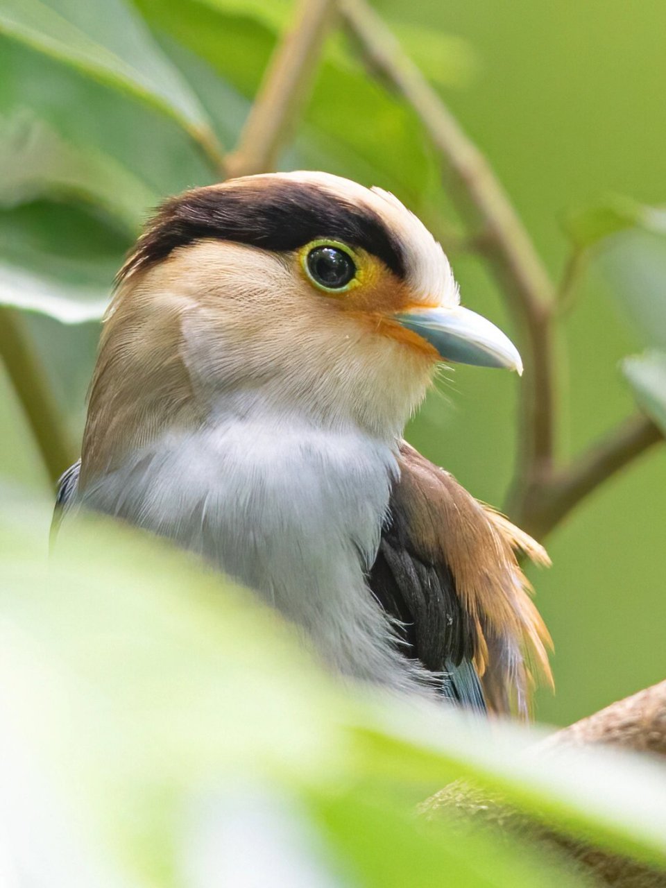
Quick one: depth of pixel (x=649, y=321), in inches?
Measured from the camera, pixel (x=649, y=321) is 9.5 inches away.
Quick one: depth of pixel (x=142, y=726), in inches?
Measured from the camera, pixel (x=142, y=726) is 3.8 inches away.
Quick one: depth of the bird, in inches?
Measured from the camera, the bird is 7.7 inches away.
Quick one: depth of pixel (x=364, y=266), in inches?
Measured from the camera, pixel (x=364, y=266) is 7.8 inches away.
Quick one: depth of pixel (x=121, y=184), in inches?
Measured from the camera, pixel (x=121, y=184) is 9.6 inches away.
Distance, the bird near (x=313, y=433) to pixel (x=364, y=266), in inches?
The straight-line distance between the bird near (x=313, y=433) and pixel (x=364, y=266) is 0.8 inches.
